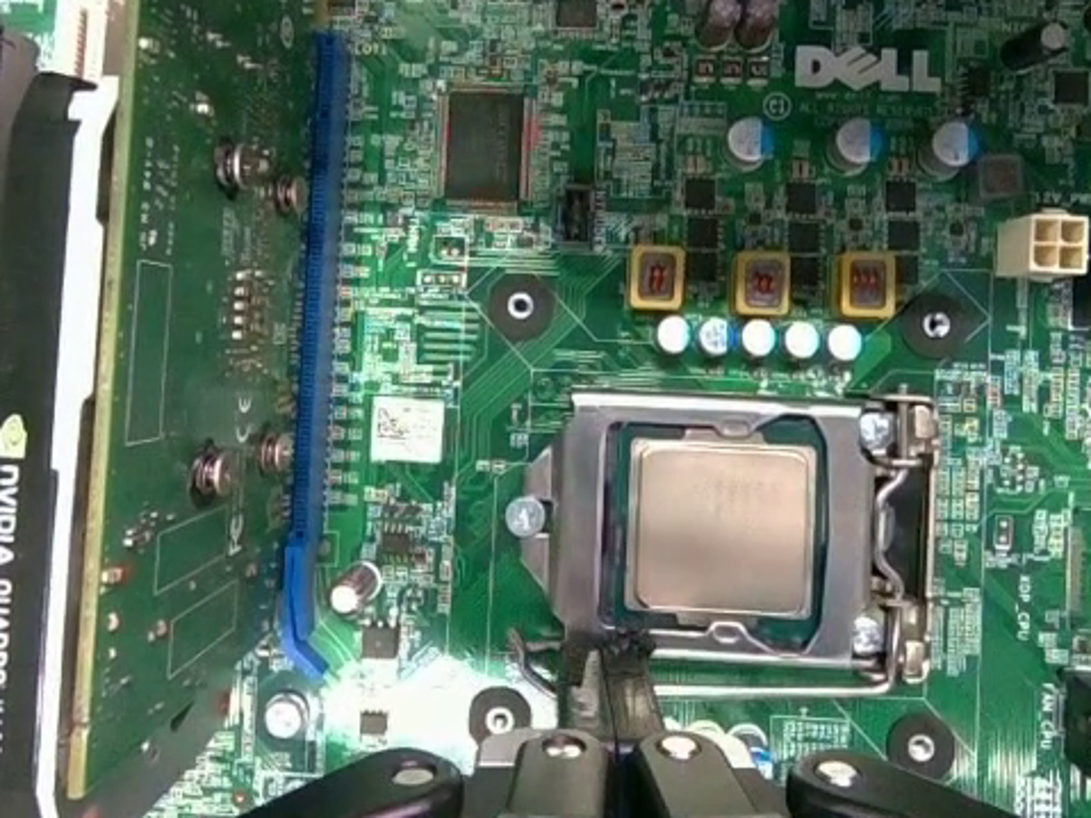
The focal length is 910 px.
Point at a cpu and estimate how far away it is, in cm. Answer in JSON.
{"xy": [723, 527], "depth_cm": 15.7}
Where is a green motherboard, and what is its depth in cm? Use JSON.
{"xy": [499, 48], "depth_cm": 16.8}
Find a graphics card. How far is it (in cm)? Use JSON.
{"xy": [7, 436], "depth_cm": 9.7}
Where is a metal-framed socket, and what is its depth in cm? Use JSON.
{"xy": [907, 536], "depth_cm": 15.9}
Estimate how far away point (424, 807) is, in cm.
8.7
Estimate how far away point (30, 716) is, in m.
0.095
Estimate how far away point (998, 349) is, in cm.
16.1
